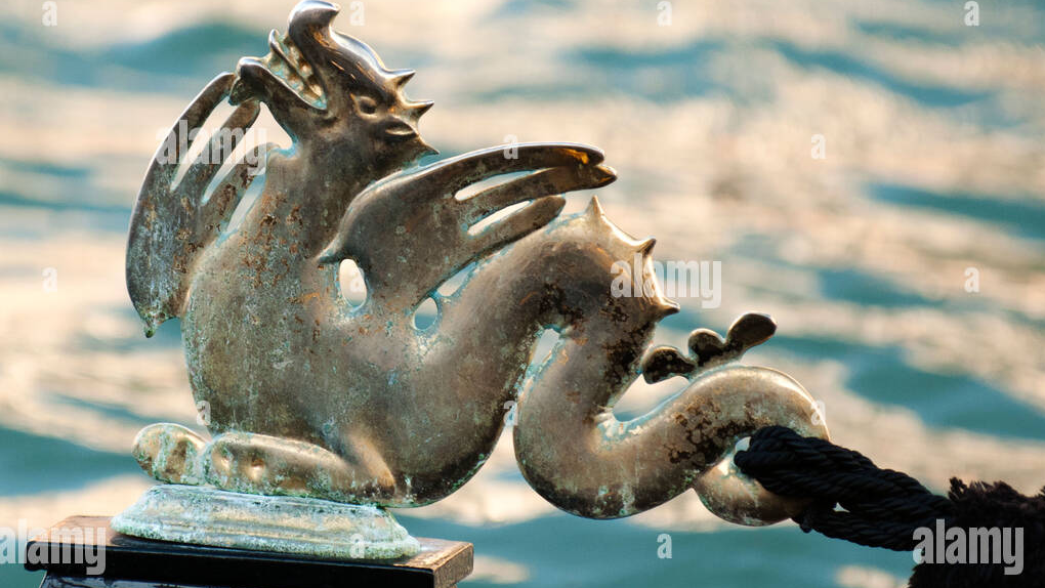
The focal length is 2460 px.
(1) Is the bronze dragon figurine at (377, 357) in excess of 40 centimeters from the lens? Reply YES or NO.
Solution: YES
(2) Quick one: depth of point (327, 59)?
Solution: 101.2 centimeters
(3) So how far away from us is point (569, 227) in this picture?
Solution: 100.4 centimeters
